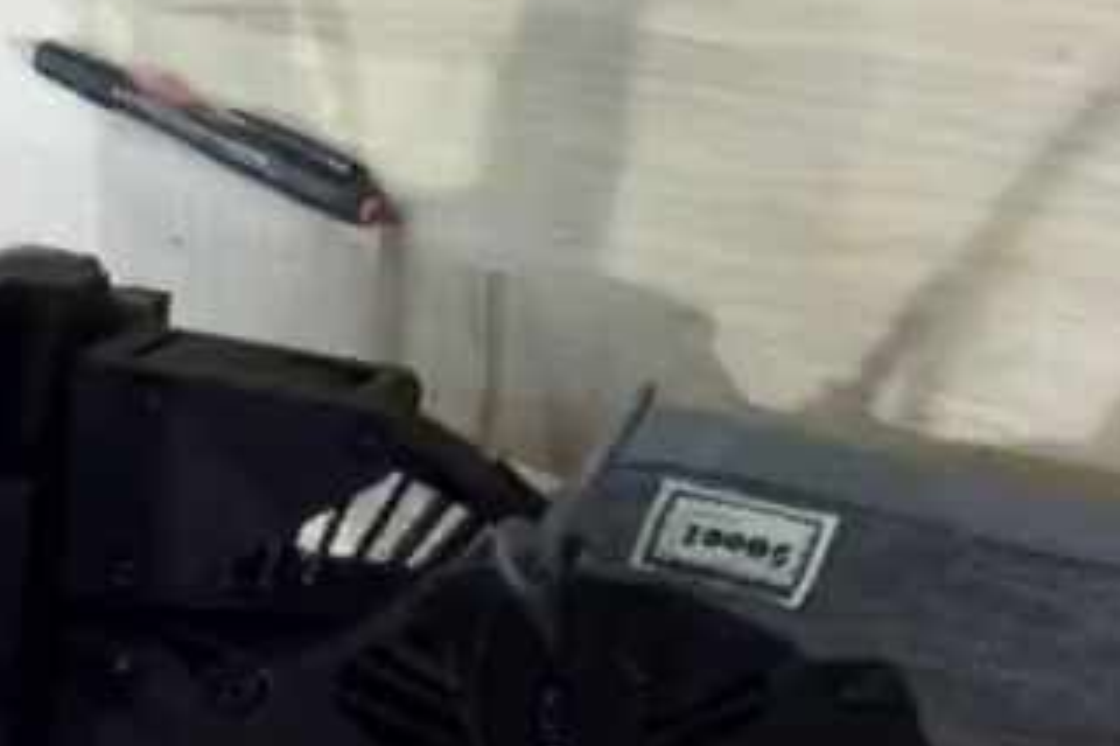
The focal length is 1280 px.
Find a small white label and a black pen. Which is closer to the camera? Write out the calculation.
Small white label: pixel (747, 544), depth ≈ 23.9 cm
Black pen: pixel (257, 145), depth ≈ 33.4 cm
Comparison: 23.9 < 33.4
Closer to the camera: small white label
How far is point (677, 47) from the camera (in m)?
0.277
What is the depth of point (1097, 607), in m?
0.216
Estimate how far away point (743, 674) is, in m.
0.152
